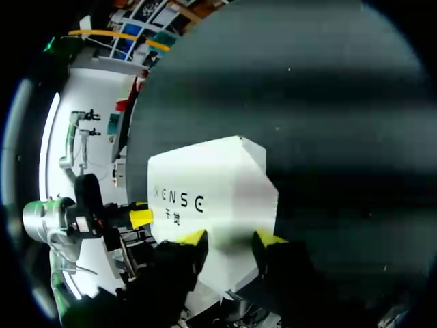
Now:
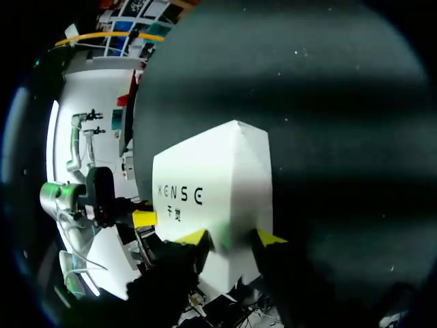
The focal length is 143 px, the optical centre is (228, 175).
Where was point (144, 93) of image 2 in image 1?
[146, 96]
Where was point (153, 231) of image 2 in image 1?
[140, 242]
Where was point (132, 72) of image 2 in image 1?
[134, 78]
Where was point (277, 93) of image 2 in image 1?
[273, 100]
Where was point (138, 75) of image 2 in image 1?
[139, 83]
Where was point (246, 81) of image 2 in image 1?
[246, 90]
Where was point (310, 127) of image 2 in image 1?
[302, 129]
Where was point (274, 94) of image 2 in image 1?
[270, 101]
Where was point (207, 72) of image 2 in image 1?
[210, 80]
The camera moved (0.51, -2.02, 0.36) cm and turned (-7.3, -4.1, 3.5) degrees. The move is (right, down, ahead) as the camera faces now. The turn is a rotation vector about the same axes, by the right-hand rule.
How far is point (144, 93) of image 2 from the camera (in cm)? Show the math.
Match in image 1: (146, 96)
Lens distortion: too large to triangulate
Depth ≈ 44.6 cm
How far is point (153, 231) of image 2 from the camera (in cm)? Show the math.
Match in image 1: (140, 242)
Lens distortion: too large to triangulate
Depth ≈ 222.6 cm
